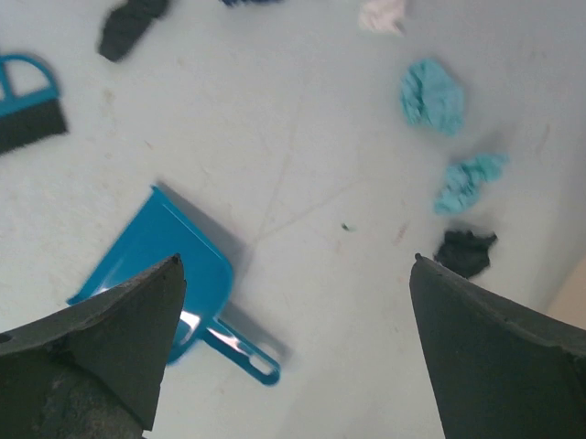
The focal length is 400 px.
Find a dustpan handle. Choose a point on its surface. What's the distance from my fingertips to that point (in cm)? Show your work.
Where the fingertips would meet: at (296, 264), depth ≈ 14.9 cm
Dustpan handle: at (223, 338), depth ≈ 34.1 cm
Forward = object depth - fingertip depth = 34.1 - 14.9 = 19.2 cm
Right of the fingertips ≈ -6.5 cm
Down from the fingertips ≈ 8.6 cm
Total distance = sqrt(forward^2 + right^2 + down^2) = sqrt(19.2^2 + (-6.5)^2 + 8.6^2) = 22.0 cm
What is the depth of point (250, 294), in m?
0.345
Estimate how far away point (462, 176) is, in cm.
31.6
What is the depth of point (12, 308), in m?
0.357
